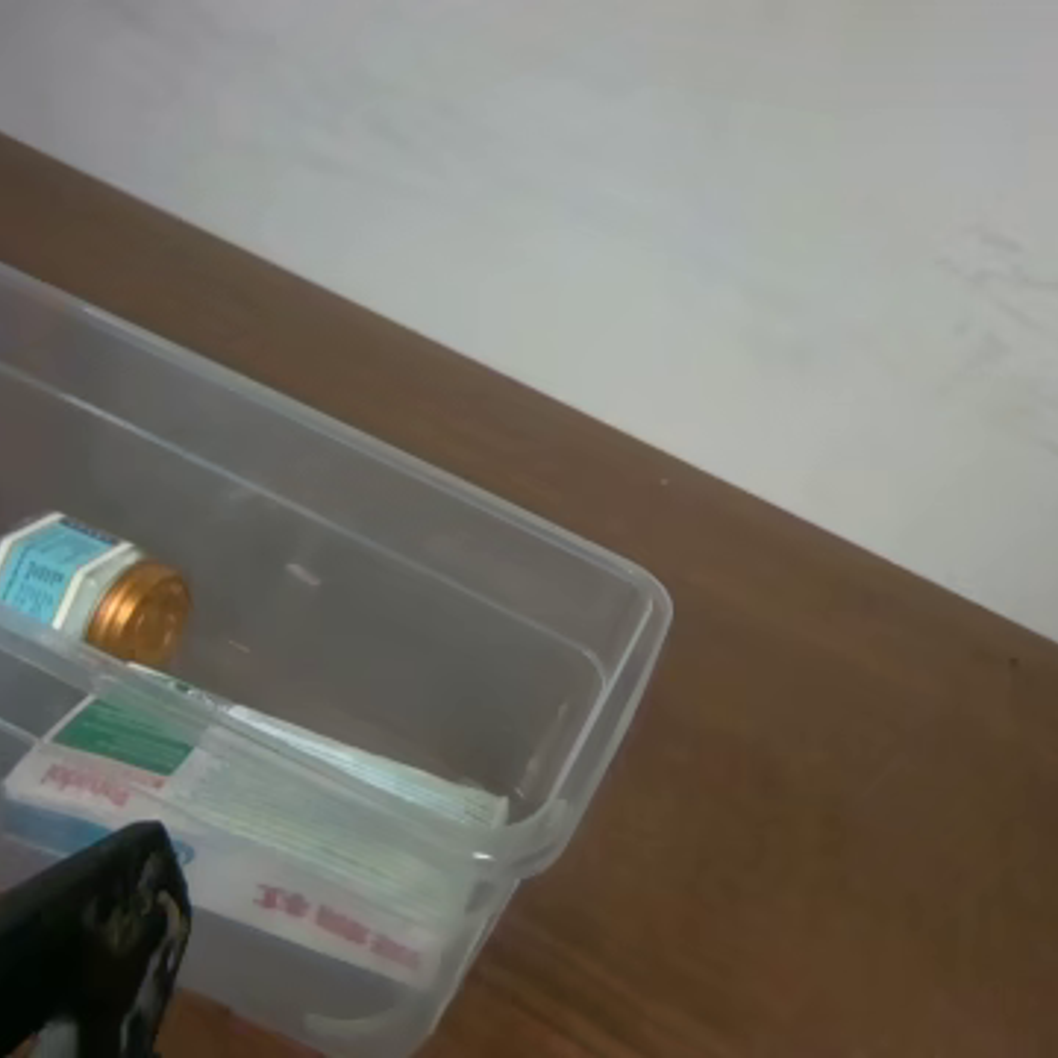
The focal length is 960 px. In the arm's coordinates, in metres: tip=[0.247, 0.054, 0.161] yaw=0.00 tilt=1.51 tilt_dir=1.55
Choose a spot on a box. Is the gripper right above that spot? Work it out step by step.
Box: pixel (412, 621)
Spot straight below the gripper: below the picture
Error right in the picture ≈ -0.038 m
Error up in the picture ≈ 0.197 m
Picture right, in the arm's axes = (cos(yaw), sin(yaw)) = (cos(0.00), sin(0.00)) = (1.000, 0.000)
Picture up, in the arm's axes = (-sin(yaw), cos(yaw)) = (0.000, 1.000)
Move = error right × picture right + error up × picture up = -0.038 × (1.000, 0.000) + 0.197 × (0.000, 1.000) = (-0.038, 0.197) m
New position = tip + move = (0.247, 0.054) + (-0.038, 0.197) = (0.209, 0.251) m
Length of the move = √((-0.038)² + 0.197²) = 0.201 m
Lined up (within 0.02 m)? 0.201 ≥ 0.02, so no
